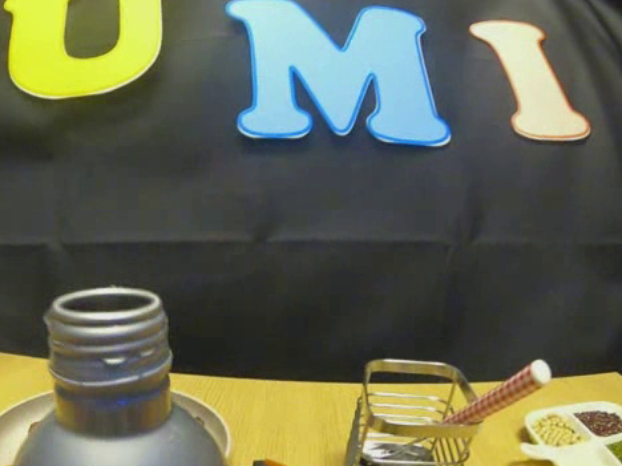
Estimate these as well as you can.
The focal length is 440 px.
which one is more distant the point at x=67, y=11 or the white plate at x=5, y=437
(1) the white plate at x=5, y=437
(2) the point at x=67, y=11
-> 2
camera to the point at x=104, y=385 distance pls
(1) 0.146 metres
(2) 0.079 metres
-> 2
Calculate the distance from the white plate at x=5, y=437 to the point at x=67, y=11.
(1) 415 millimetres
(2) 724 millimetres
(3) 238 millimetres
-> 2
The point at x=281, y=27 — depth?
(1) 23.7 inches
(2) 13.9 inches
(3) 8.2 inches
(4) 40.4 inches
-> 1
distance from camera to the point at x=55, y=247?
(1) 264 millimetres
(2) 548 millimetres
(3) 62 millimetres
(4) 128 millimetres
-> 2
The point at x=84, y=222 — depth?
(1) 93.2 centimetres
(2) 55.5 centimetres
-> 2
